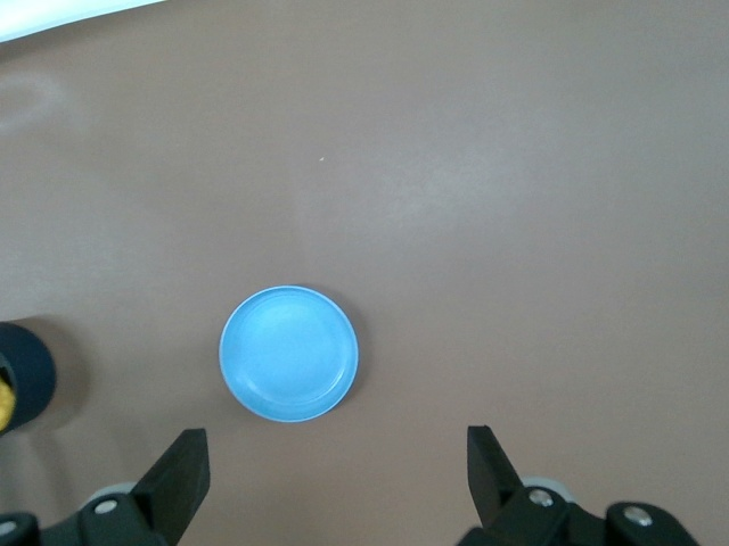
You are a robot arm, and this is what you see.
Along the viewing direction, how far away is point (x=673, y=291) (centimetres)? No need to be exact.
Around 63 centimetres

What distance is point (x=244, y=289) from the camera at (centimetres)? No need to be exact.
Around 64 centimetres

Between point (x=89, y=507) and point (x=482, y=402), what's closest to the camera?
Point (x=89, y=507)

What's the depth of point (x=318, y=133) in this frame (centimetres)? No need to be exact.
Around 63 centimetres

From the camera, how far is point (x=635, y=446) (centimetres)? No need to be exact.
Around 65 centimetres

camera to point (x=267, y=57) distance pls
Measure in centimetres. No need to be exact.
Around 62 centimetres

distance point (x=673, y=291) and point (x=635, y=446)
Measure in centimetres. No need to be exact.
Around 24 centimetres

Next, the distance between point (x=244, y=289) and point (x=482, y=402). Measure in centimetres. No need to be exact.
Around 39 centimetres

